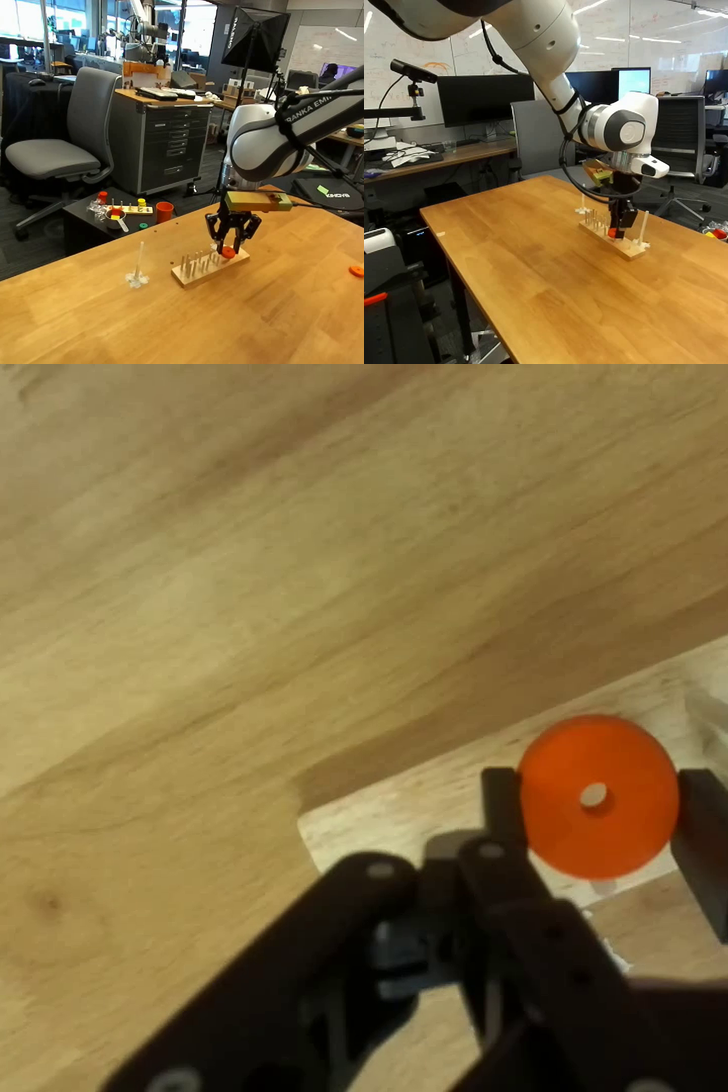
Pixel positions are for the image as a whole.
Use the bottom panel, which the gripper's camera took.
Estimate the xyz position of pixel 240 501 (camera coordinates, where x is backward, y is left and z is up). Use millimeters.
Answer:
(-193, 30, 57)

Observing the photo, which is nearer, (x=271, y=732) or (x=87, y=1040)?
(x=271, y=732)

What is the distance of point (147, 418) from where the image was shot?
19.1 cm

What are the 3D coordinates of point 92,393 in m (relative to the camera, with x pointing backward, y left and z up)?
(-0.192, 0.065, 0.082)

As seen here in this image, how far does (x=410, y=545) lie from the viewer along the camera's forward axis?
19.0cm

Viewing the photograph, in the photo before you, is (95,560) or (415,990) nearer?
(415,990)

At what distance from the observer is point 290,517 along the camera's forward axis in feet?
0.630

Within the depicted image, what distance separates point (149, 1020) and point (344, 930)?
14.8cm

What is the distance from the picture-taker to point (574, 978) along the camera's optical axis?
8.5 cm

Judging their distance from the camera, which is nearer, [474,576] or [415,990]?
[415,990]

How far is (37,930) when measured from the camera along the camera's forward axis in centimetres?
22.5

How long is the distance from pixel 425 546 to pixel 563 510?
1.43 inches

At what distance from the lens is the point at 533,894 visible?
11.0cm

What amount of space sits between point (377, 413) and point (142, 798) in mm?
119

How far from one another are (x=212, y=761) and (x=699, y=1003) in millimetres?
148

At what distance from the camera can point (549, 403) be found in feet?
0.585

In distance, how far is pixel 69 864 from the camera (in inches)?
8.63

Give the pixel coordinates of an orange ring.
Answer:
(596, 839)
